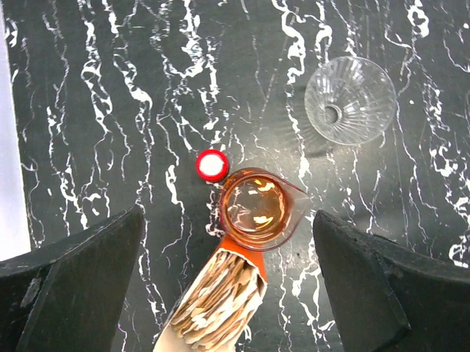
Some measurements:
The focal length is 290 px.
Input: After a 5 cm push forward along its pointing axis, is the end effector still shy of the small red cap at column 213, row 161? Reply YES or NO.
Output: YES
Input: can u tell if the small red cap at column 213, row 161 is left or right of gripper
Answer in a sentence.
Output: With the gripper as reference, the small red cap at column 213, row 161 sits to the left.
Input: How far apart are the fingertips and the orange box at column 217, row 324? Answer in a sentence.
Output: The gap between the jaw tips and the orange box at column 217, row 324 is about 15.9 cm.
